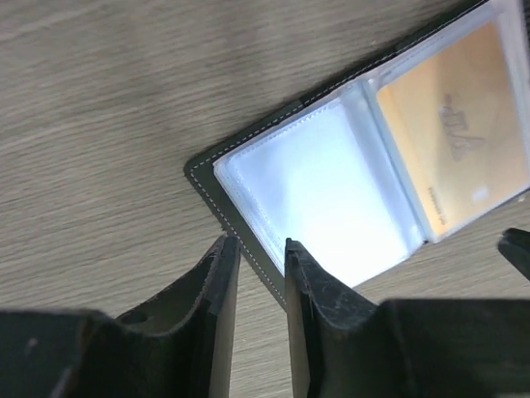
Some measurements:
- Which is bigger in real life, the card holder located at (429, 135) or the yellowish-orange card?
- The card holder
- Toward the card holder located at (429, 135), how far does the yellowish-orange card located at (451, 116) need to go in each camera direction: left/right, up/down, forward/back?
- Left by 0.9 centimeters; down by 0.8 centimeters; forward by 0.3 centimeters
